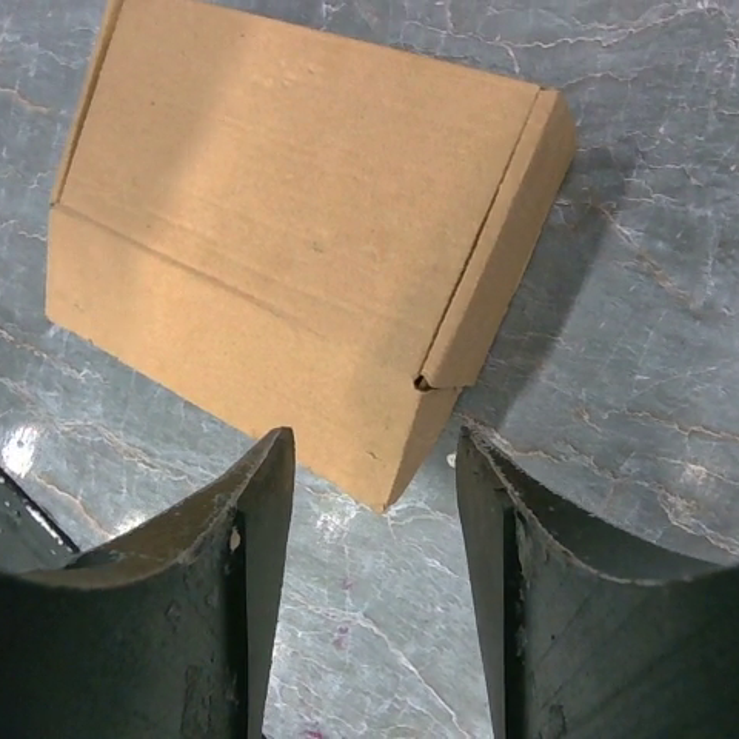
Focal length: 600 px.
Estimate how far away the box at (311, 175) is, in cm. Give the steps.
Real size ≈ 13.2 cm
Opposite edges: (237, 427), (352, 40)
Size in the image = √((352 − 237)² + (427 − 40)²) = 404 px
Distance from the camera = focal length × real size / size in the image = 600 × 13.2 / 404 = 19.6 cm
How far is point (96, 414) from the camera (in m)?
0.300
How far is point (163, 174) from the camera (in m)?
0.219
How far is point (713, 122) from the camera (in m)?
0.195
